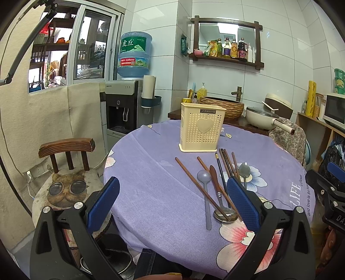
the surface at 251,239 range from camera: 0.146 m
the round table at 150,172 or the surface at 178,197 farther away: the round table at 150,172
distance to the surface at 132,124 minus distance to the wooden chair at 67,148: 0.550 m
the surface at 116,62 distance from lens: 0.963 m
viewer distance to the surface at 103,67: 0.921 m
